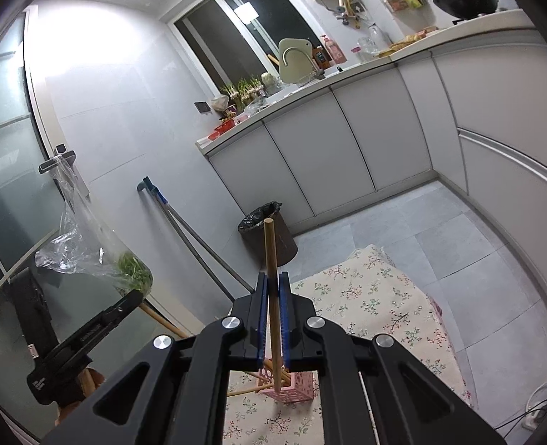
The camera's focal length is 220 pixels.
- How far back from the lens is the surface at <324, 128>? [meters] Leave out the unit.
= 1.060
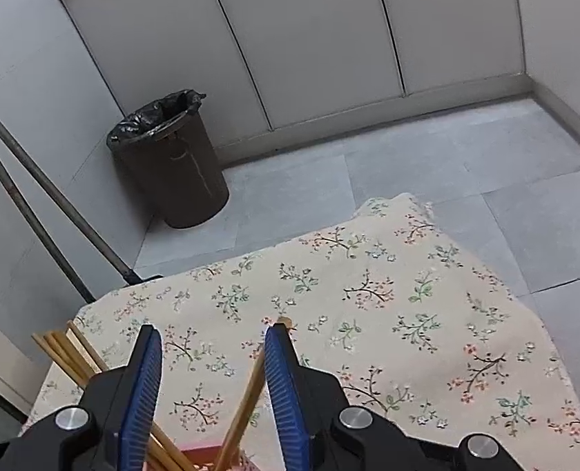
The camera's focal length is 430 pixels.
- How far back from the lens is the surface at <202, 114>? [meters] Leave out the unit.
= 1.177
